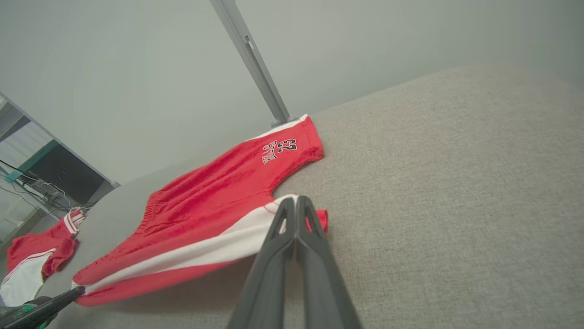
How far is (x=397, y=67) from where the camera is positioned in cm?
61.2

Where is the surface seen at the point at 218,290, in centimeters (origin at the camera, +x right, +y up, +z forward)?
(-7.9, -11.5, 23.8)

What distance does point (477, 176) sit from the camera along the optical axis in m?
0.209

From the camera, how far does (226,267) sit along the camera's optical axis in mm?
251

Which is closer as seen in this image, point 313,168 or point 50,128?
point 313,168

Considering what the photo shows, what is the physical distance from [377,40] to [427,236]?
0.571 meters

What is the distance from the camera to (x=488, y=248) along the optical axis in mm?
167

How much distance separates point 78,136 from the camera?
922mm

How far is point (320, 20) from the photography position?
0.560m

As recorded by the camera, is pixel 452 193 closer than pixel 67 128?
Yes

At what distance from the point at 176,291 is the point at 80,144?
42.82 inches

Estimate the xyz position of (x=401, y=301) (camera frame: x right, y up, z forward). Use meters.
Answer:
(0.082, -0.090, 0.168)

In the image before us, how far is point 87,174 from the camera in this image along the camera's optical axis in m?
1.824

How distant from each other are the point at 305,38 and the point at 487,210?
1.946 ft

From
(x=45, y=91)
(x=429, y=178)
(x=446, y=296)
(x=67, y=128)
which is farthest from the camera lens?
(x=67, y=128)

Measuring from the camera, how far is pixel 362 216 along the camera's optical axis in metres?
0.228

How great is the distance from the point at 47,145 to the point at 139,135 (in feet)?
4.759

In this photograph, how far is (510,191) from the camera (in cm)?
18.8

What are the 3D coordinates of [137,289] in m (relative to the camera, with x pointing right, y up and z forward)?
(-0.174, -0.119, 0.247)

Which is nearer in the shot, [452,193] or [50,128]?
[452,193]

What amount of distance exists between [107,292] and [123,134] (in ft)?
2.810

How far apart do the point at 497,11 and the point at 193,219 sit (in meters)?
0.772

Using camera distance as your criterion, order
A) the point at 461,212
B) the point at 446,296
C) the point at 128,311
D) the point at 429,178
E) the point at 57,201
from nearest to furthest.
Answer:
the point at 446,296
the point at 461,212
the point at 429,178
the point at 128,311
the point at 57,201
